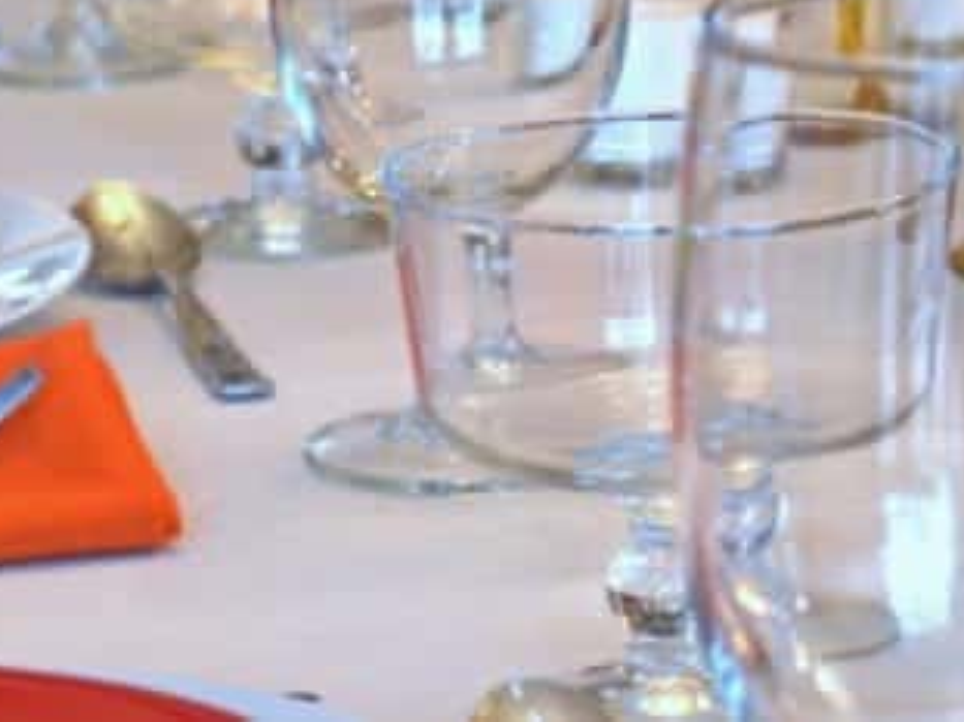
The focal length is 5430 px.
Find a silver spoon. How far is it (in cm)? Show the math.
Position in the image: (165, 268)
Opposite edges: (94, 187), (252, 401)
Size in the image = √((252 − 94)² + (401 − 187)²) = 266 px
Physical size ≈ 6.8 cm
Depth = focal length × physical size / size in the image = 5430 × 6.8 / 266 = 138.8 cm
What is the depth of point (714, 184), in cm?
91.4
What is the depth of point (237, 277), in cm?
138.8
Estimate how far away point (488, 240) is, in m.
1.074
